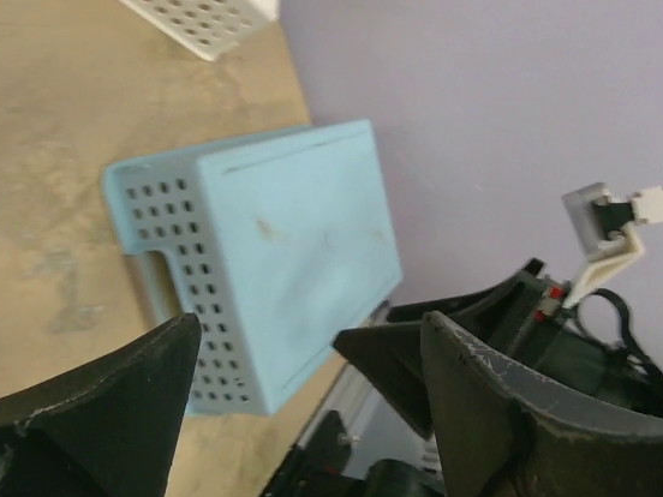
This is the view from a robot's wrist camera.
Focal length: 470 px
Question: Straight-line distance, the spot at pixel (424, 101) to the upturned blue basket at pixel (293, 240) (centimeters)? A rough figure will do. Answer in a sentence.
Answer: As the crow flies, the spot at pixel (424, 101) to the upturned blue basket at pixel (293, 240) is 27 centimeters.

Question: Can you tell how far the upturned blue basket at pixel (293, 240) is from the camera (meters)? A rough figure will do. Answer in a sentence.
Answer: The camera is separated from the upturned blue basket at pixel (293, 240) by 0.37 meters.

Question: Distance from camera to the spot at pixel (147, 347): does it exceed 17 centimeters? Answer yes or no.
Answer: no

